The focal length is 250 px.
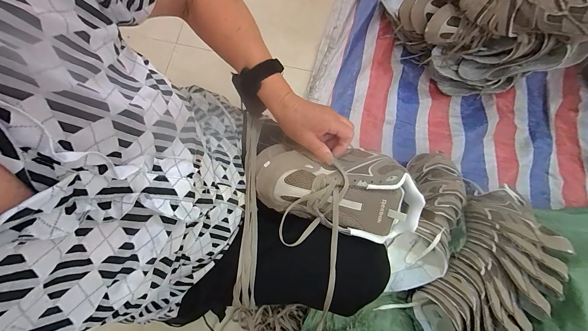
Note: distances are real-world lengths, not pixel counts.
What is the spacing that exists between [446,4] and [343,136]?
62.2 centimetres

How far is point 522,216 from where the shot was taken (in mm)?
643

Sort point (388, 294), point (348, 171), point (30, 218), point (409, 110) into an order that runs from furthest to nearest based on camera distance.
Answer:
point (409, 110) → point (388, 294) → point (348, 171) → point (30, 218)

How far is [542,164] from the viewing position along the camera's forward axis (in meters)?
0.830

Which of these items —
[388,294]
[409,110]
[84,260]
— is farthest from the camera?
[409,110]

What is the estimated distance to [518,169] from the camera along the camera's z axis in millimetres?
840

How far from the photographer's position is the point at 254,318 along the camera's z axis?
2.308ft

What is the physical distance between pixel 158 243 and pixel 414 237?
679mm

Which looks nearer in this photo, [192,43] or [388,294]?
[388,294]

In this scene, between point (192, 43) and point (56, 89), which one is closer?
point (56, 89)

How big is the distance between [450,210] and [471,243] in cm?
12.3

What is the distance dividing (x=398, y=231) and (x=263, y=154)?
0.247 m

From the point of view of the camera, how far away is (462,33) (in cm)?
72.7

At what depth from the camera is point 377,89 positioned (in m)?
0.840

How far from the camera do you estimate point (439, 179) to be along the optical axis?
0.691 metres

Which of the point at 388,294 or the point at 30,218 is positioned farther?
the point at 388,294

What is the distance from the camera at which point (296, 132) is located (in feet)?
1.211

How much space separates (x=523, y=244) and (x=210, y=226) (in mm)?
731

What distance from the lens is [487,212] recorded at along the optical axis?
67.7 cm

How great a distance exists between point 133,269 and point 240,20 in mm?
308

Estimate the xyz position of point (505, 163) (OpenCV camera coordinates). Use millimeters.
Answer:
(702, -6, 845)

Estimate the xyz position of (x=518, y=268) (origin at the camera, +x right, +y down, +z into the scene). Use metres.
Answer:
(0.543, 0.249, 0.614)

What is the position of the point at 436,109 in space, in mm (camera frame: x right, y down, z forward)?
(496, -195, 883)
